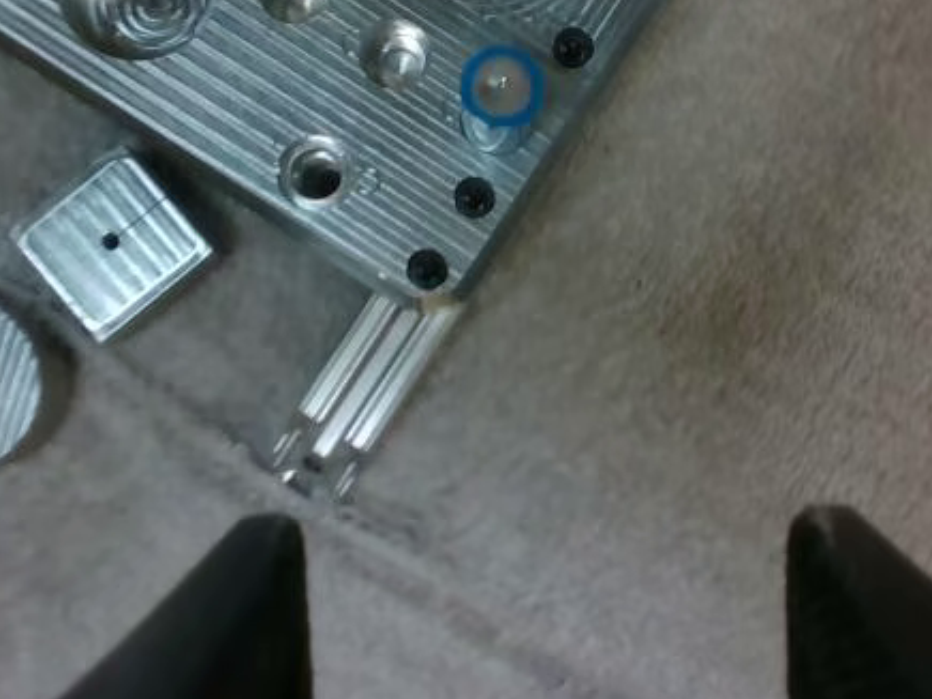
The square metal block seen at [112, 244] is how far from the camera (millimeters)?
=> Roughly 350 millimeters
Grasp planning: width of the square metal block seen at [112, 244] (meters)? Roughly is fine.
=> Roughly 0.04 meters
